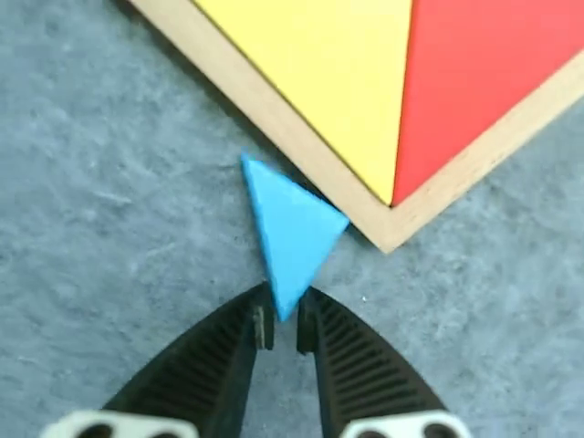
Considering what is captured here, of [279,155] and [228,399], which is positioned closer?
[228,399]

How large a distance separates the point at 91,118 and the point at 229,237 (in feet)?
0.160

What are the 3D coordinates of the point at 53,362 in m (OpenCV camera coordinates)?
(-0.085, 0.049, 0.140)

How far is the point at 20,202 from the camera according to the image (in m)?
0.119

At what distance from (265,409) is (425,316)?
0.216 ft

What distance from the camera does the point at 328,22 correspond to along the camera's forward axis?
9.1 cm

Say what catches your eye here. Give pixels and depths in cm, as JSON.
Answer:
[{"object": "light blue triangle", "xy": [292, 229], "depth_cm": 10.8}, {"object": "red triangle", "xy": [493, 64], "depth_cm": 9.3}, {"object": "yellow triangle", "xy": [328, 64], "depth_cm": 9.5}]

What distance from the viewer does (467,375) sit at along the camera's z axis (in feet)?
0.456

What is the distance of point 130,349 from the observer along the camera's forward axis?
0.451 ft

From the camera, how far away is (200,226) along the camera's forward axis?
4.77 inches

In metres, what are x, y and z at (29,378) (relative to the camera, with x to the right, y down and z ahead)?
(-0.095, 0.055, 0.143)

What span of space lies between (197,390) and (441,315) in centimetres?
8.0

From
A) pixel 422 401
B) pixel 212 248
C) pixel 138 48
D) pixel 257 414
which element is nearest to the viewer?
pixel 422 401

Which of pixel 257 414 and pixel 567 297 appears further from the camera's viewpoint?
pixel 257 414

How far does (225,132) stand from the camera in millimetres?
111

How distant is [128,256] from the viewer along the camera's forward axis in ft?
0.411

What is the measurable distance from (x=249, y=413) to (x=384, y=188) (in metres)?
0.096

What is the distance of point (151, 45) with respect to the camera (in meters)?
0.103
